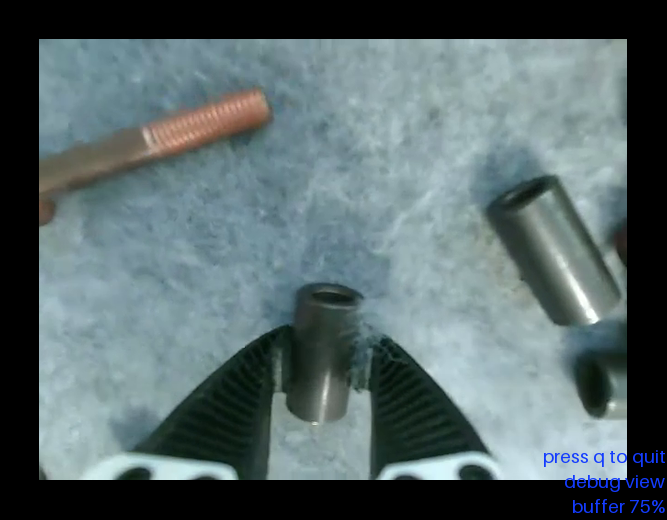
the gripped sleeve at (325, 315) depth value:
100 millimetres
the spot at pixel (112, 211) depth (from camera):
108 millimetres
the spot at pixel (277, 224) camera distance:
107 millimetres
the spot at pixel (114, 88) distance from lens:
98 millimetres
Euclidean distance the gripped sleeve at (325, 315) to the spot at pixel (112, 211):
62 millimetres
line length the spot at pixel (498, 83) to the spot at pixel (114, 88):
89 millimetres
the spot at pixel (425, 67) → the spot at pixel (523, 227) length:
42 millimetres
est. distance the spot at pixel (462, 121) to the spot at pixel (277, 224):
51 millimetres
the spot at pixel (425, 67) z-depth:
93 millimetres
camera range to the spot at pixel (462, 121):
96 millimetres
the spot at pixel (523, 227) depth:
92 millimetres
